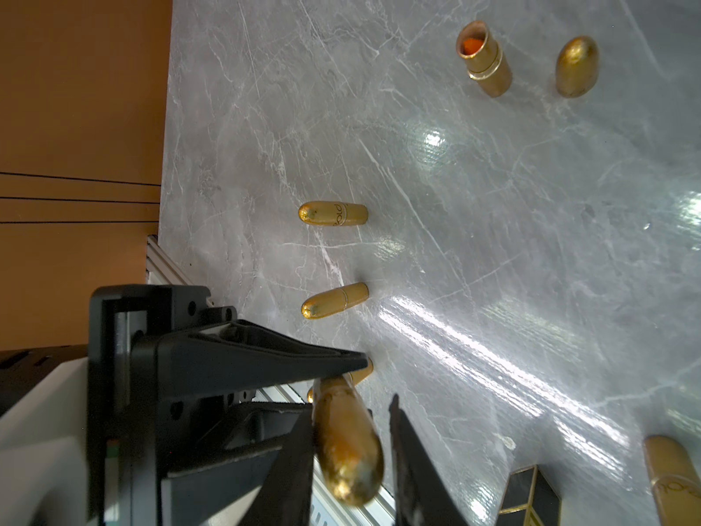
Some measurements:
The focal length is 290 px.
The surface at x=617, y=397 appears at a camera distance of 17.3cm.
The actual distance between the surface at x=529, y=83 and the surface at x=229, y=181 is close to 35.8cm.
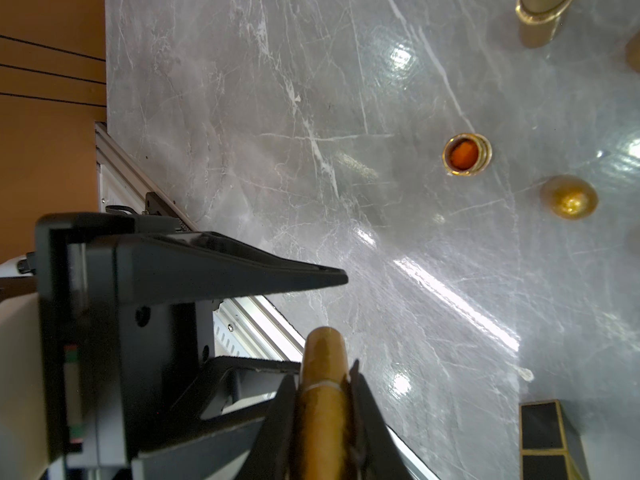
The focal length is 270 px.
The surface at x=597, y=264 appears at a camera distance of 14.0cm.
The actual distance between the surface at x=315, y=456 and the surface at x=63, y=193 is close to 67.5cm.
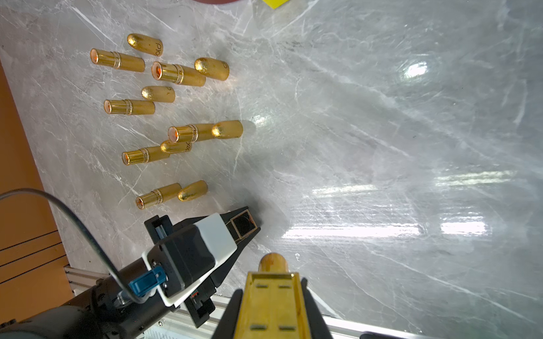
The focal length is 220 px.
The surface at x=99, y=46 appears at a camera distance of 36.0cm.
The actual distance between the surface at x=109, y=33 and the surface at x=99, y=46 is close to 3.4cm.
